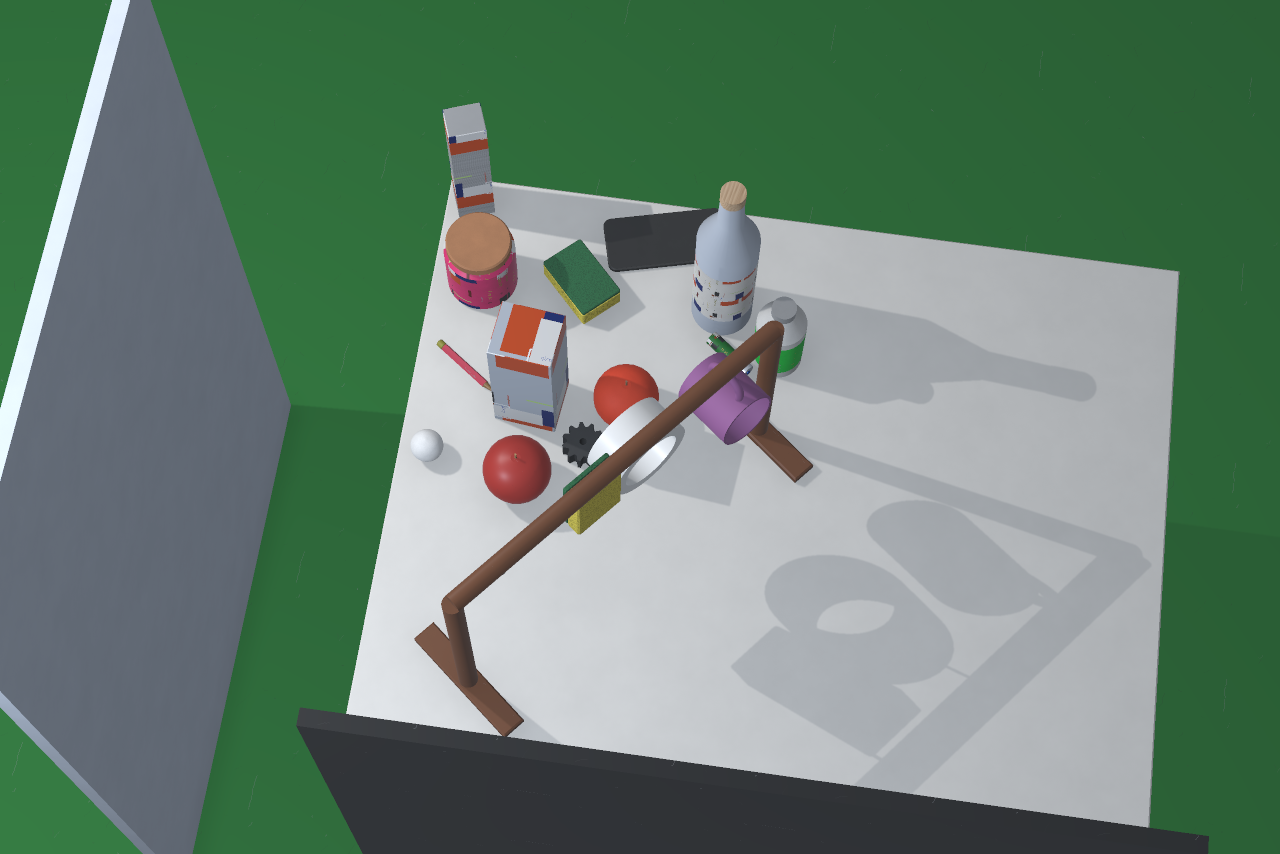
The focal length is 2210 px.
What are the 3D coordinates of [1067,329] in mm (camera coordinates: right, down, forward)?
(535, -122, 2761)

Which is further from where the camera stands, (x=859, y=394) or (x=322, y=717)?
(x=859, y=394)

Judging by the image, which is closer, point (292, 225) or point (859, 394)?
point (859, 394)

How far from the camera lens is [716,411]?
245.7 cm

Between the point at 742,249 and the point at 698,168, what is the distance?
1316 millimetres

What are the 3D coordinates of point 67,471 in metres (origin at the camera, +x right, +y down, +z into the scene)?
(-0.645, 0.050, 2.490)

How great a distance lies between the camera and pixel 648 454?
2499 mm

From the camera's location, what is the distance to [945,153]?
152.57 inches

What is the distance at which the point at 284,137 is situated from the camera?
3873 mm

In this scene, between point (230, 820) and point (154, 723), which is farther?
point (230, 820)

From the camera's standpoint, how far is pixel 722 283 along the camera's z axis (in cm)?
261.8

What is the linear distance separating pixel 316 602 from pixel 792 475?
1.148 metres

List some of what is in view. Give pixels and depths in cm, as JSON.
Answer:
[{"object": "box", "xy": [469, 159], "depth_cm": 267.8}, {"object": "mug", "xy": [729, 403], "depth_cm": 245.0}]

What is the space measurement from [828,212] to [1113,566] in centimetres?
132.4

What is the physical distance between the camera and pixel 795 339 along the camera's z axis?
8.675 ft

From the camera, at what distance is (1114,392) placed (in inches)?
107.46

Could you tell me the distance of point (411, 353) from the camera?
146.37 inches

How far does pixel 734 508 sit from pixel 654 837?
403 millimetres
